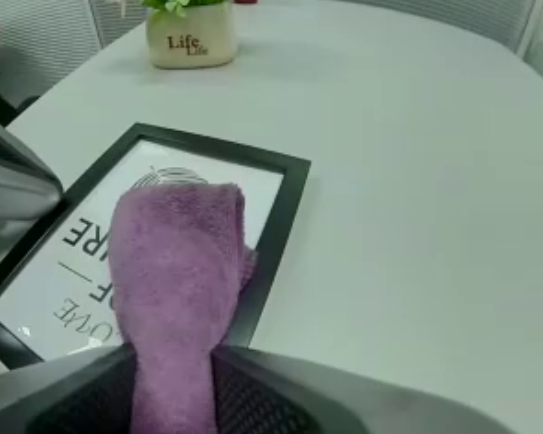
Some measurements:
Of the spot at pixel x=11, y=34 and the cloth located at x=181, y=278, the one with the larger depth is the spot at pixel x=11, y=34.
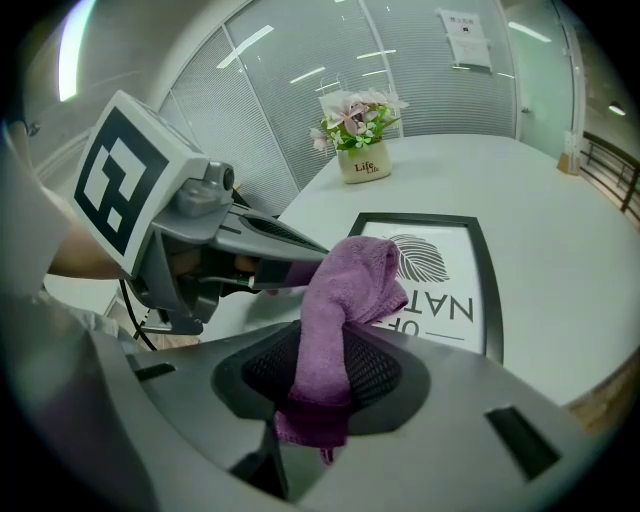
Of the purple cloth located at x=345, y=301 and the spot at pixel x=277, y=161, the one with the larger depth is the spot at pixel x=277, y=161.
